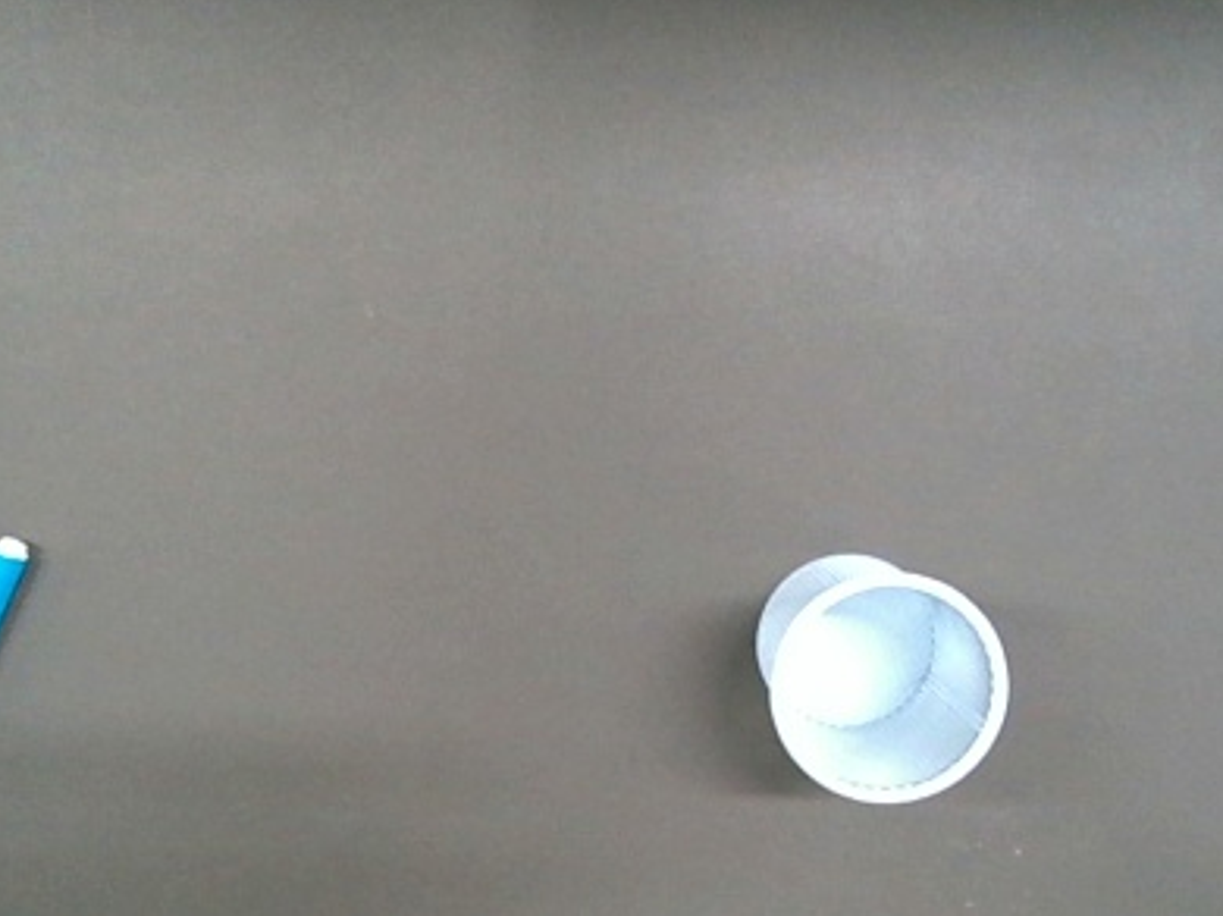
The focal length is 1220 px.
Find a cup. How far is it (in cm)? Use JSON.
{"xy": [885, 666], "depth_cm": 53.7}
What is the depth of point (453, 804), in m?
0.57
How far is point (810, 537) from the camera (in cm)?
54.8
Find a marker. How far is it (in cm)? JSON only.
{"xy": [7, 563], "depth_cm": 54.7}
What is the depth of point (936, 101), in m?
0.52
